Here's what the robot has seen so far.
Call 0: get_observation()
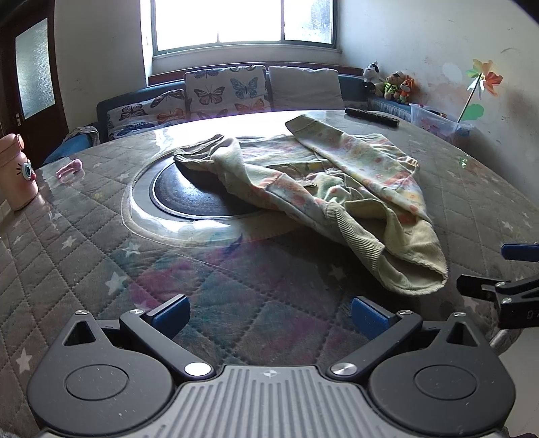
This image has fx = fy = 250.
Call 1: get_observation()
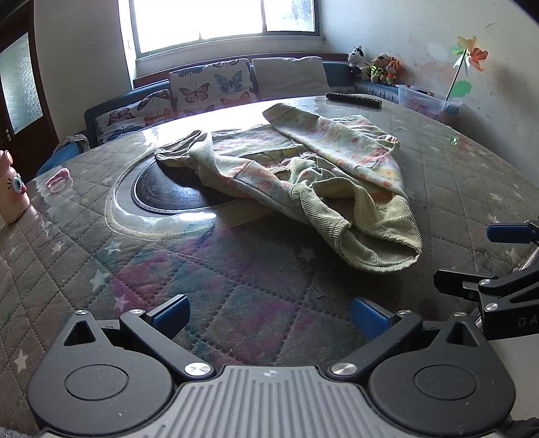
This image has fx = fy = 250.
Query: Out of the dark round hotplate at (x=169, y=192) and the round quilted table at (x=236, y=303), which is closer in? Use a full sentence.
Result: Comparing the dark round hotplate at (x=169, y=192) and the round quilted table at (x=236, y=303), the smaller distance from the camera belongs to the round quilted table.
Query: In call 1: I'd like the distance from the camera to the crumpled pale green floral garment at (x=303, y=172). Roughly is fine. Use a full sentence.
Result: Looking through the camera, the crumpled pale green floral garment at (x=303, y=172) is about 27 centimetres away.
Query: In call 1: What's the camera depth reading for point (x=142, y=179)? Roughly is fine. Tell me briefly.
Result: Point (x=142, y=179) is at a depth of 34 centimetres.
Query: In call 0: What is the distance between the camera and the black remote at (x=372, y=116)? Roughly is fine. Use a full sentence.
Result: By my estimate, the black remote at (x=372, y=116) is 61 centimetres from the camera.
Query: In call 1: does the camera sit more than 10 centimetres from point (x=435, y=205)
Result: yep
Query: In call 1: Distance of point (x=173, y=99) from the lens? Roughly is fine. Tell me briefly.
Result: The photo places point (x=173, y=99) at a depth of 151 centimetres.
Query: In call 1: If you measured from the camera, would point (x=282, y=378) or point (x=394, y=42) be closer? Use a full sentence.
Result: Between point (x=282, y=378) and point (x=394, y=42), the one closer to the camera is point (x=282, y=378).
